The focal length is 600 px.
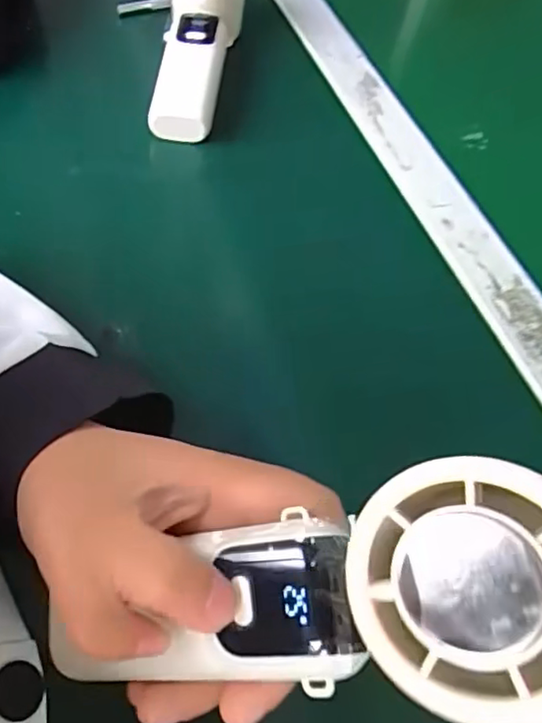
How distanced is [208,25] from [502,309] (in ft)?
0.942

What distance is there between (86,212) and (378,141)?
25.5 cm

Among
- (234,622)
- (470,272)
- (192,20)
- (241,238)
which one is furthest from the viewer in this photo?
(241,238)

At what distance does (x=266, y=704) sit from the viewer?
0.183 meters

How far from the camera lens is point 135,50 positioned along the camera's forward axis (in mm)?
534

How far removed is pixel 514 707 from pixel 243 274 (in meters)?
0.485

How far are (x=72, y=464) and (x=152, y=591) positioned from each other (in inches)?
2.25

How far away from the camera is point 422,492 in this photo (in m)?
0.152

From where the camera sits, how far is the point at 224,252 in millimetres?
575

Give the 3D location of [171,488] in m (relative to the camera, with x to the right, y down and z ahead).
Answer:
(-0.032, 0.040, 0.190)

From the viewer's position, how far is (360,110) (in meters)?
0.467

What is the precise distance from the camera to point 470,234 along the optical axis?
40.5 cm

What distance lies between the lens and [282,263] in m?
0.576

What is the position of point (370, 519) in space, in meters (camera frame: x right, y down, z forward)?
(0.023, 0.038, 0.153)

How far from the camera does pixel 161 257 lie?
570 mm

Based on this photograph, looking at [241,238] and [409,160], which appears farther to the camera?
[241,238]

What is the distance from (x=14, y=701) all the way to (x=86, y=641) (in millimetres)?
77

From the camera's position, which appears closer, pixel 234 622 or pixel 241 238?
pixel 234 622

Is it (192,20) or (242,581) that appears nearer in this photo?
(242,581)

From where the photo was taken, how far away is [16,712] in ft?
0.664

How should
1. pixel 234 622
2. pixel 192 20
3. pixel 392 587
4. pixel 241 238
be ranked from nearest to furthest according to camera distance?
1. pixel 392 587
2. pixel 234 622
3. pixel 192 20
4. pixel 241 238

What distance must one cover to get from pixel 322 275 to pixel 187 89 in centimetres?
22.5

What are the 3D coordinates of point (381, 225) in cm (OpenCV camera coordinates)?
(9.0, -11.7, 54.0)
